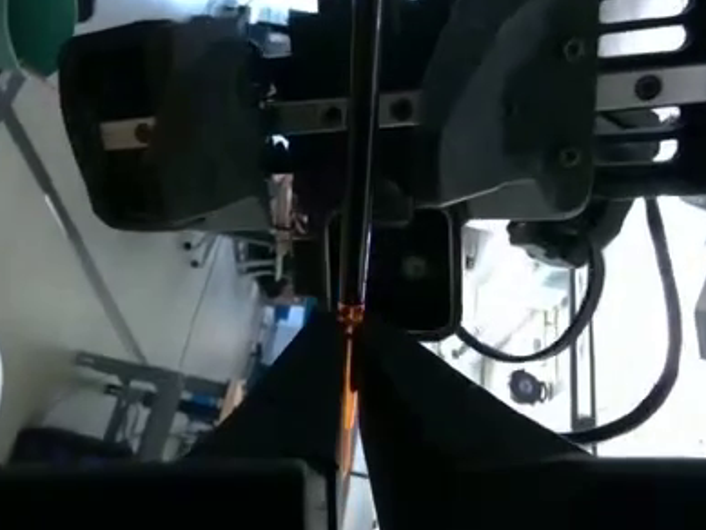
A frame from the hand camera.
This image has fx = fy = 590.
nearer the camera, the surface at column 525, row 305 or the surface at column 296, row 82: surface at column 296, row 82
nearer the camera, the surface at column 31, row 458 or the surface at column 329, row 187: surface at column 329, row 187
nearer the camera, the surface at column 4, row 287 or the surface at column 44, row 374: surface at column 4, row 287
